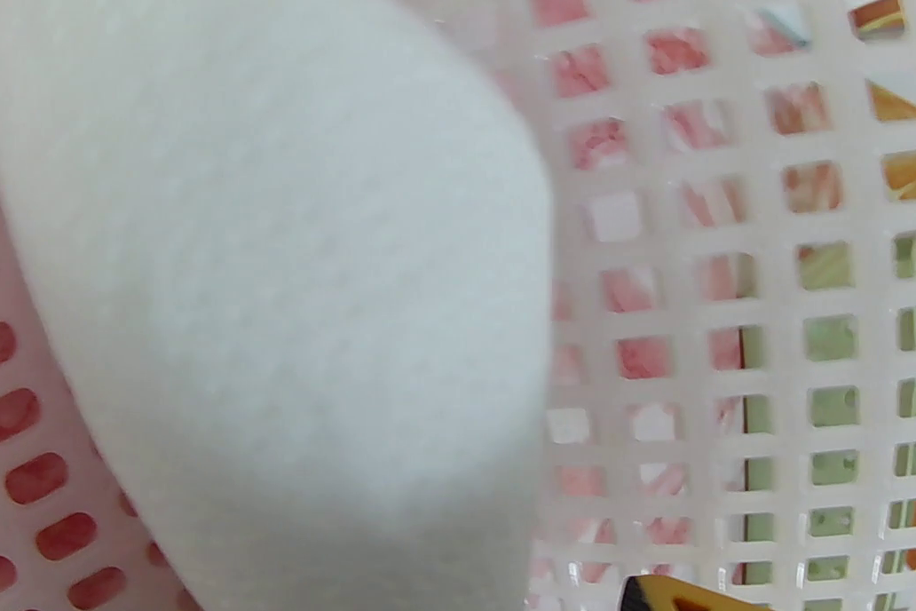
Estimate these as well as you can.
In the photo, the paper napkin at (278, 276) is found to the left of the gripper.
